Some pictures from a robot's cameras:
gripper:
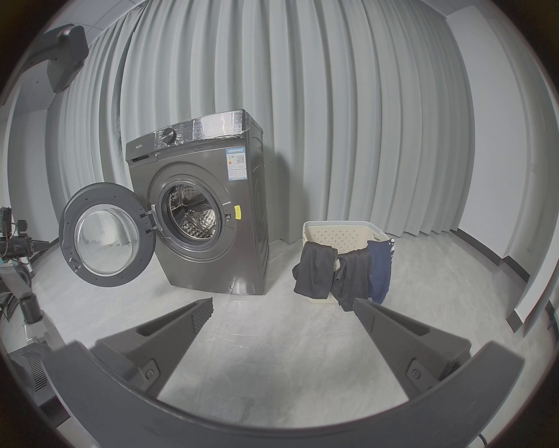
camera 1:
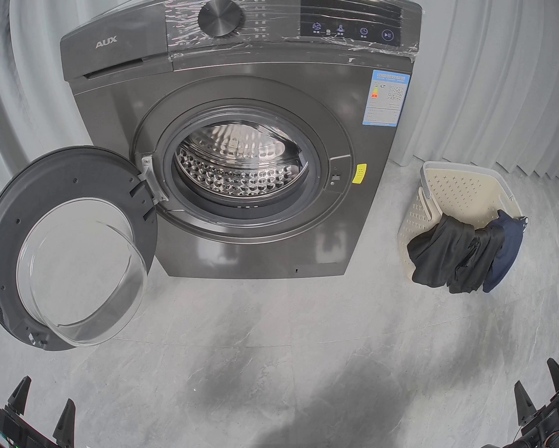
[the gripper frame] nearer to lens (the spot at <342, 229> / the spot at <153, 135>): the spot at <153, 135>
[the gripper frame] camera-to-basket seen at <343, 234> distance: 79 centimeters
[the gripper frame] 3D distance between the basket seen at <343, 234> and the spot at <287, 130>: 73 centimeters
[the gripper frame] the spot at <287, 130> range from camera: 88 centimeters
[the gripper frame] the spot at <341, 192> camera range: 106 centimeters
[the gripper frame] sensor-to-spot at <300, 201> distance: 113 centimeters
